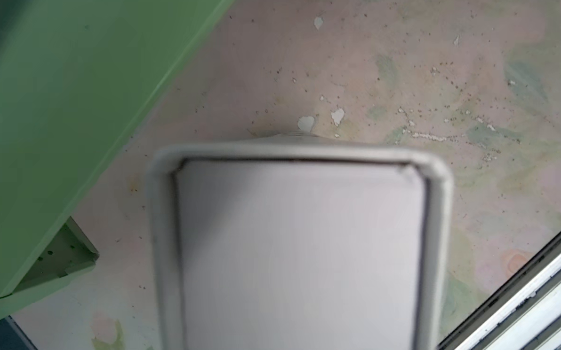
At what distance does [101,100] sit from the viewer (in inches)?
10.57

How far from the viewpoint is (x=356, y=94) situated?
1.095 ft

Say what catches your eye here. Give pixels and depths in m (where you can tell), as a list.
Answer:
- LOVER book (299, 297)
- green shelf (72, 52): 0.274 m

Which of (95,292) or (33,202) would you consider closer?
(33,202)

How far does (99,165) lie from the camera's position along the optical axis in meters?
0.273

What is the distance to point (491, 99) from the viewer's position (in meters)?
0.300

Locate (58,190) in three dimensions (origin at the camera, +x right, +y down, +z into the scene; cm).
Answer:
(-19.4, 1.4, 28.5)

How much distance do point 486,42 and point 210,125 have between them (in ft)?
0.976

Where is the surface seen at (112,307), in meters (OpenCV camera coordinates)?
(-0.225, 0.167, 0.427)

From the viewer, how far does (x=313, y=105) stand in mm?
346

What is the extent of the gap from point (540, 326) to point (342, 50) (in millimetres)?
323

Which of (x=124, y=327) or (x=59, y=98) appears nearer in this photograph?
(x=59, y=98)

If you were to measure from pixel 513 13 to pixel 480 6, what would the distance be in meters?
0.029

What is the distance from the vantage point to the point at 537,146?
0.290 meters

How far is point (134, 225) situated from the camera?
413 mm

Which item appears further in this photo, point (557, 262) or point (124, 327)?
point (124, 327)

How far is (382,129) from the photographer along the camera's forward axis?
1.074 feet

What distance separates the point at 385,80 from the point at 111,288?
1.376 feet
